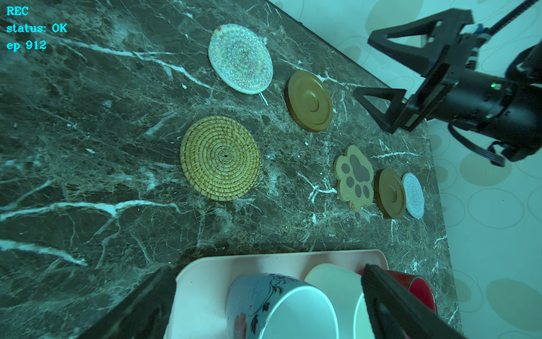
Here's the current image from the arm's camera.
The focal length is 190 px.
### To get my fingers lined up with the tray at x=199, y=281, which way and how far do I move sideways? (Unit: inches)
3in left

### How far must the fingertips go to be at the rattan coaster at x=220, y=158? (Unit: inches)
around 7in

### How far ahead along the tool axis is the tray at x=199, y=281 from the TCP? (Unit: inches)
around 3in

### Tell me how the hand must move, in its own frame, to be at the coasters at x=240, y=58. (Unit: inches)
2in left, 4in up and 11in forward

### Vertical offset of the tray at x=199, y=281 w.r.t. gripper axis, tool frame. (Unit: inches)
4in down

